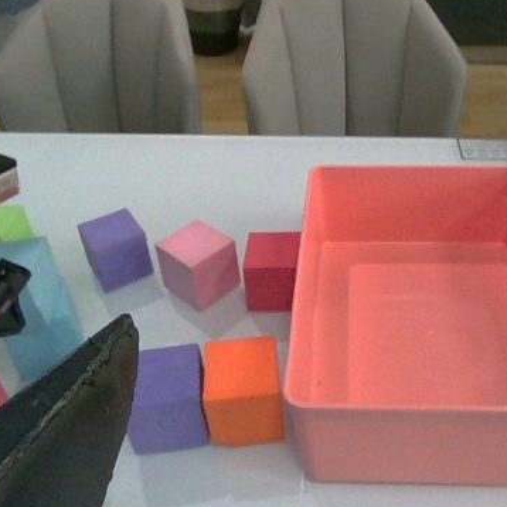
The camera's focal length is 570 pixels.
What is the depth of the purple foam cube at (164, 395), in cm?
45.3
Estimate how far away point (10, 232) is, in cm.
63.0
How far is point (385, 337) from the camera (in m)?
0.554
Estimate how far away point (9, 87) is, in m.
1.157
